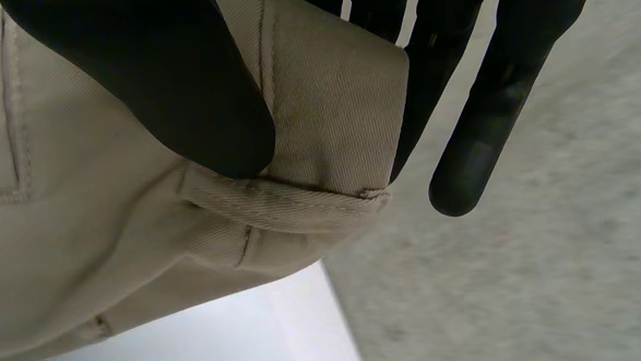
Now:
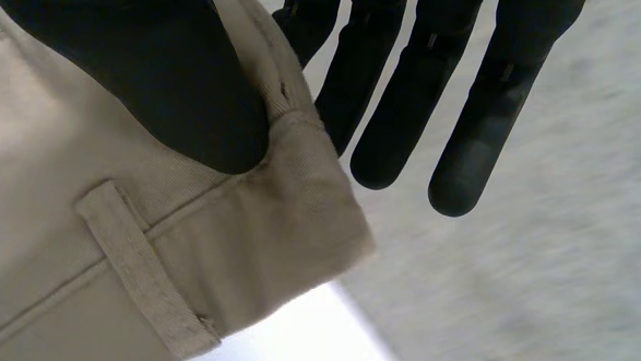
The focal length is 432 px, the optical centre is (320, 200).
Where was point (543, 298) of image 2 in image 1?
out of view
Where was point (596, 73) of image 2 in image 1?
[620, 236]
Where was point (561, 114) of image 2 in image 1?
[583, 262]
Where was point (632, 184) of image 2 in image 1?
[636, 341]
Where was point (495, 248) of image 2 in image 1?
out of view
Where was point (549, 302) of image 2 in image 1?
out of view
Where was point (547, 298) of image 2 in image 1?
out of view
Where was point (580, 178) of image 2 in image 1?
[590, 323]
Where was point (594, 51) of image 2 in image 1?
[621, 217]
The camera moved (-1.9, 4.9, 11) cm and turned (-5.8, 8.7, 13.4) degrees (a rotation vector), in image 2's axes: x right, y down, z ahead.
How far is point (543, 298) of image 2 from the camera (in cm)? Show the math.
Match in image 1: out of view, so can't triangulate
Estimated depth ≈ 50.4 cm
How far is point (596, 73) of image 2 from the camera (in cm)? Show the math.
Match in image 1: (620, 236)
Lens distortion: small
Without the rotation = (620, 236) rotated by (5.8, -8.7, -13.4) degrees = (528, 134)
Shift in x = 528 - 596 = -68 px
Pixels from centre = 528 - 320 = 208 px
Depth = (focal length · move right - pixels from centre · move ahead) / shift = (432 · (-1.9) - 208 · 11) / (-68) = (-820.8 - 2288) / (-68) = -3108.8 / (-68) = 45.7 cm
